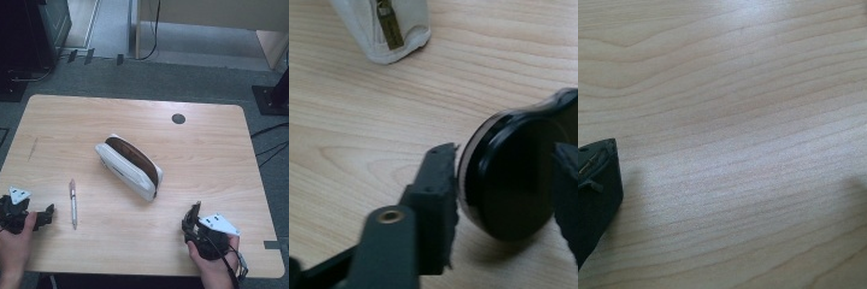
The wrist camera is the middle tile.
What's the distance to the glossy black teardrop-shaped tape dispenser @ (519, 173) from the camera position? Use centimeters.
about 8.8 cm
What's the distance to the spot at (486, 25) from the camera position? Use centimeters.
about 20.2 cm
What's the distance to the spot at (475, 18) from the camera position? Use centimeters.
about 20.9 cm
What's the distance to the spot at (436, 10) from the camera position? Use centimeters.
about 22.3 cm
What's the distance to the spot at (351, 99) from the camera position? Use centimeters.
about 18.8 cm
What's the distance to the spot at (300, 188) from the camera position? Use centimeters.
about 16.0 cm
